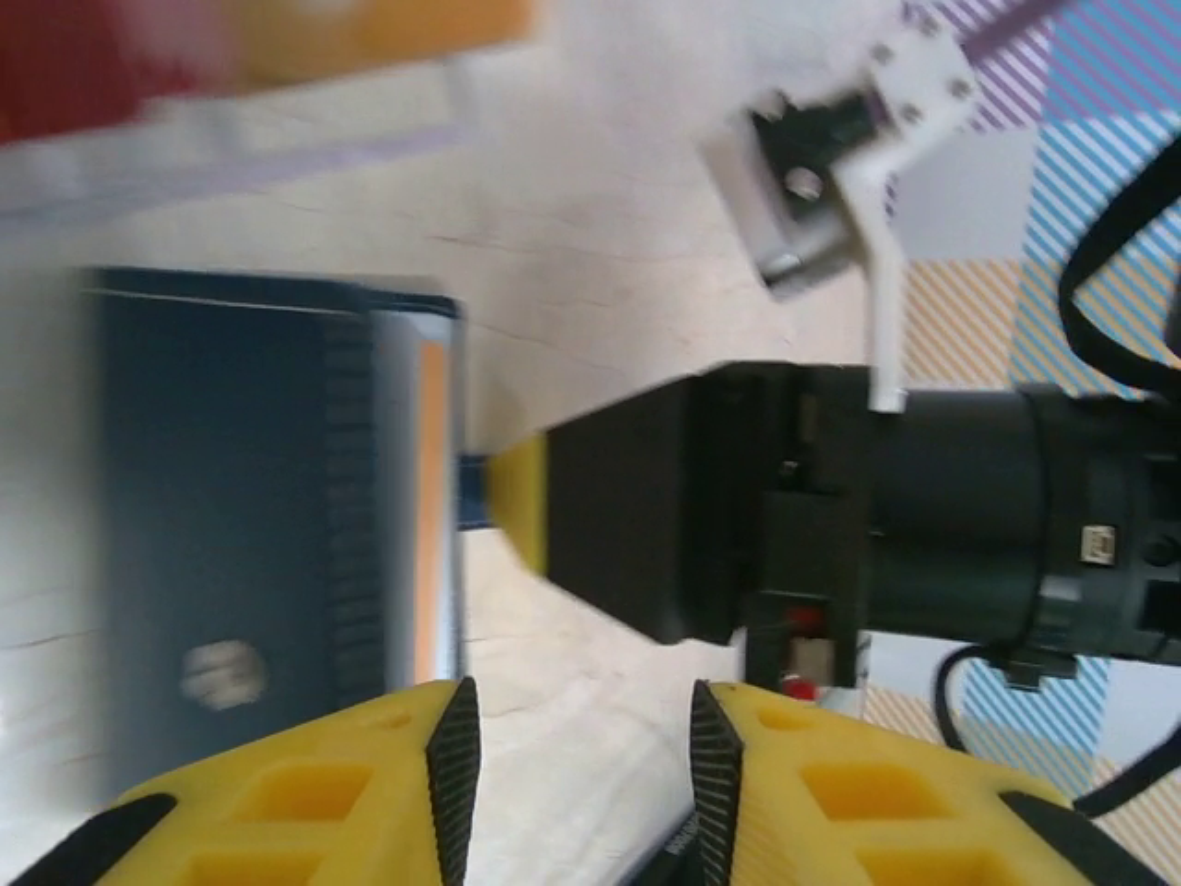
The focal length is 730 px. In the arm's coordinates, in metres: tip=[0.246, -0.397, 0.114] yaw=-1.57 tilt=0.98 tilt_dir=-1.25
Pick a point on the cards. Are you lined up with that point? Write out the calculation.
Cards: at (93, 63)
Where the gripper would land if it went straight down: (233, 583)
Gap right in the picture ~ -0.034 m
Gap up in the picture ~ 0.076 m
Picture right, in the arm's axes = (cos(yaw), sin(yaw)) = (cos(-1.57), sin(-1.57)) = (0.001, -1.000)
Picture up, in the arm's axes = (-sin(yaw), cos(yaw)) = (1.000, 0.001)
Move = gap right * picture right + gap up * picture up = -0.034 * (0.001, -1.000) + 0.076 * (1.000, 0.001) = (0.076, 0.034) m
Goal = tip + move = (0.246, -0.397) + (0.076, 0.034) = (0.322, -0.363) m
Length of the move = sqrt(0.076**2 + 0.034**2) = 0.083 m
Lined up (within 0.02 m)? 0.083 >= 0.02, so no
